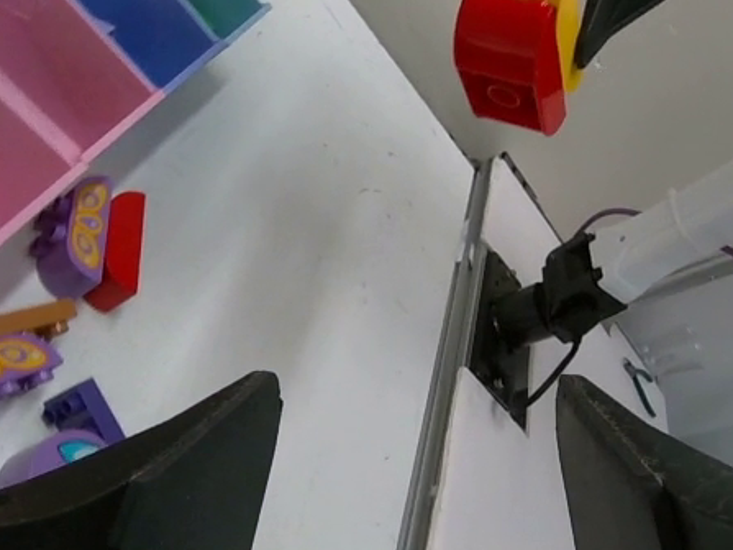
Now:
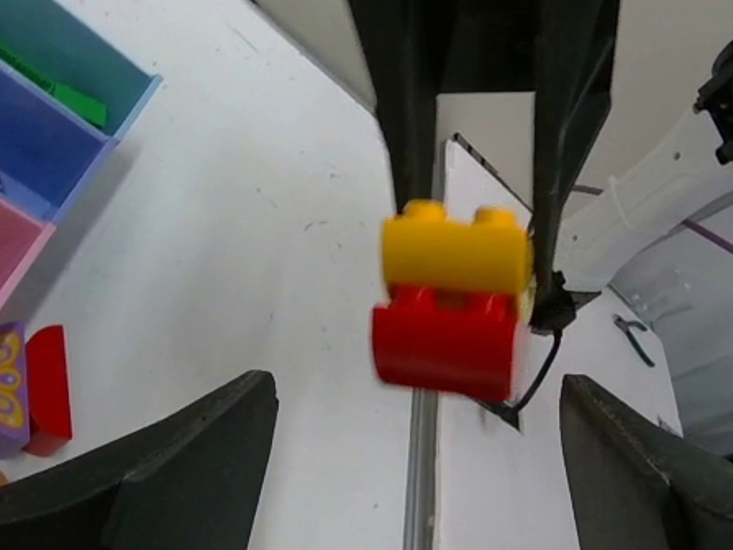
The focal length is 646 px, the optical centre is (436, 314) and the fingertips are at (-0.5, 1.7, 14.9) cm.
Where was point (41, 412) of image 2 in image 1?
[114, 264]
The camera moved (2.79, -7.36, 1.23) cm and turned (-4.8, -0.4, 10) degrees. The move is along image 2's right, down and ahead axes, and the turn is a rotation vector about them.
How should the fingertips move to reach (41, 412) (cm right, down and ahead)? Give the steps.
In image 1: (114, 264)
Lens distortion: small
Without the rotation = (114, 264) rotated by (4.8, 0.4, -10) degrees = (109, 266)
Shift in y = 266 − 412 = -146 px
Pixels from centre = 266 − 314 = -48 px
Depth = (focal length × move down − pixels from centre × move ahead) ÷ shift = (646 × (-7.36) − (-48) × 1.23) ÷ (-146) = (-4754.56 − (-59.04)) ÷ (-146) = -4695.52 ÷ (-146) = 32.2 cm
Right of the camera ≈ -20.0 cm
Down from the camera ≈ 4.9 cm
From the fingertips = (right, down, depth) − fingertips = (-20.0, 4.9, 32.2) − (-0.5, 1.7, 14.9) = (-19.5, 3.2, 17.3) cm
If I closed now, would that point be between the fingertips? no
